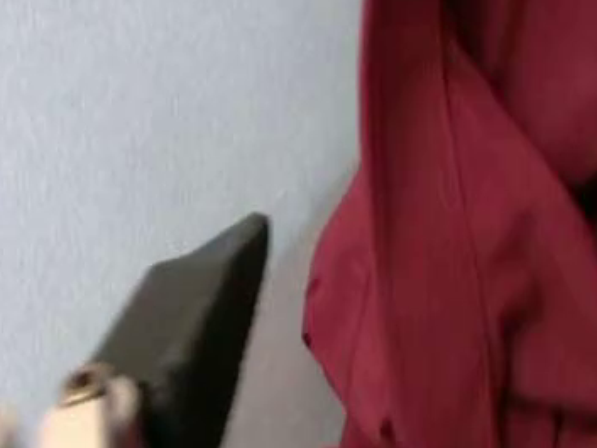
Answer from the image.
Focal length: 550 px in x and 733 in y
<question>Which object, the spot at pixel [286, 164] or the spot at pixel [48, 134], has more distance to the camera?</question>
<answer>the spot at pixel [286, 164]</answer>
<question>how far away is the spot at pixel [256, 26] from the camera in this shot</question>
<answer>Approximately 18.2 in.</answer>
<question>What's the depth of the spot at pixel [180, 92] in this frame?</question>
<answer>Its depth is about 17.8 in.</answer>
